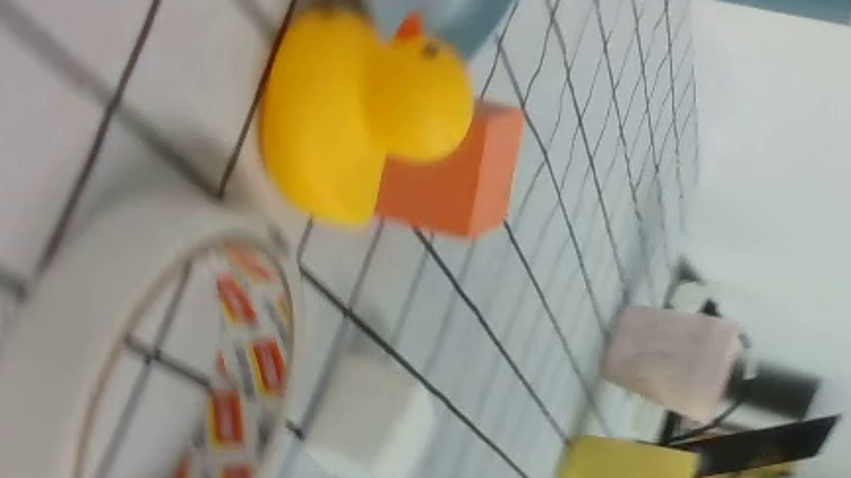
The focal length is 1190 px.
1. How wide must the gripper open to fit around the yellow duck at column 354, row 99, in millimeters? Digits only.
48
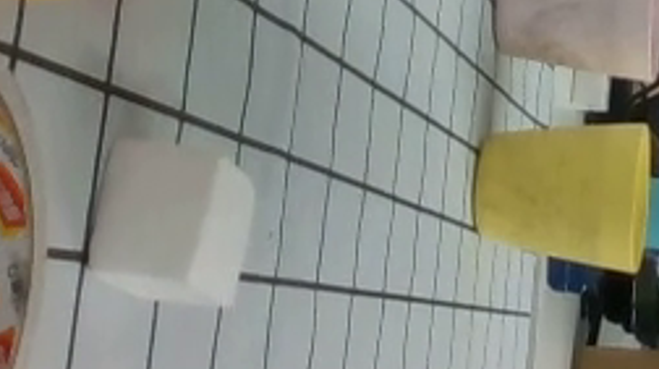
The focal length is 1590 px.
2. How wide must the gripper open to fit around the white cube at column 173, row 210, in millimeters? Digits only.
39
